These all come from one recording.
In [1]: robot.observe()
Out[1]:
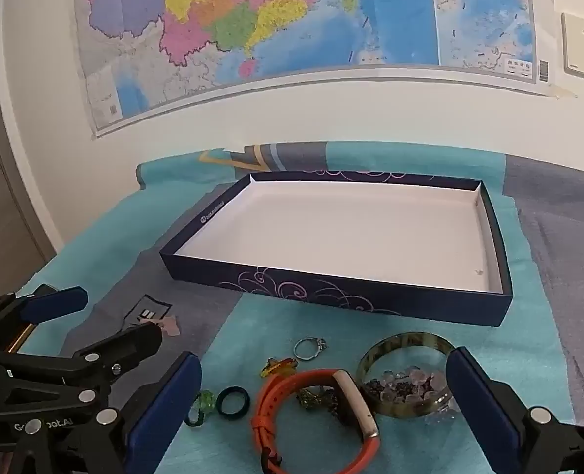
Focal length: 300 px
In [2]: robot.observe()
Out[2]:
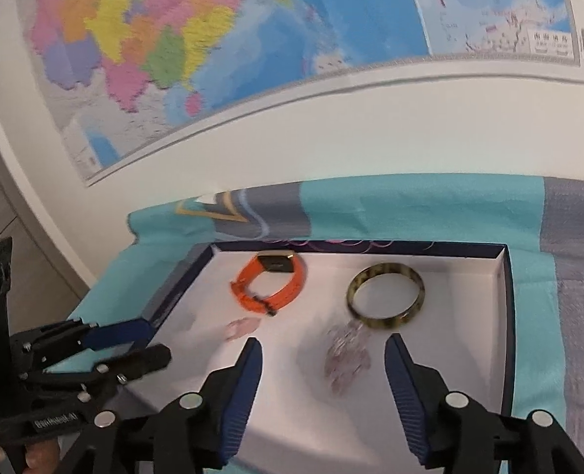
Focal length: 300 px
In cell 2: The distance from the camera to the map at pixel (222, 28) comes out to 0.260 m.
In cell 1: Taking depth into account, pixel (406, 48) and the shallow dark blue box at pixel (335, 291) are 0.327 m apart.
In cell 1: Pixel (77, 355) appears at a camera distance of 0.097 m.
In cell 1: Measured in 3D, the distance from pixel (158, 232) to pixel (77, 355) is 0.301 m.
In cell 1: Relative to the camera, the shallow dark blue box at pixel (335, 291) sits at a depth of 0.206 m.
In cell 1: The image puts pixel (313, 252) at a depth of 0.278 m.
